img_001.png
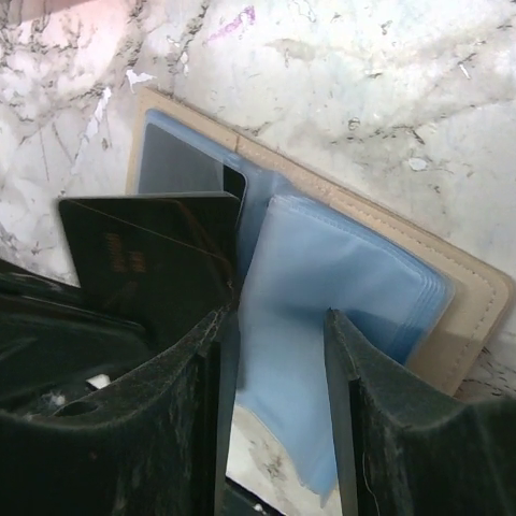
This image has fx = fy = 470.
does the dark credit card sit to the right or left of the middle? left
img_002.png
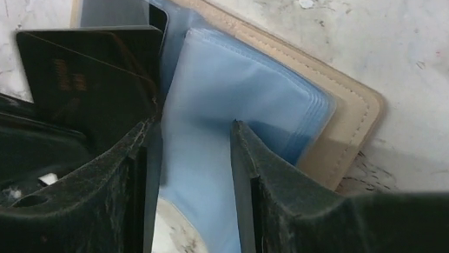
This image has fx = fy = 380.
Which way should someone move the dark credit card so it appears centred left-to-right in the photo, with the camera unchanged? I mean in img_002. right
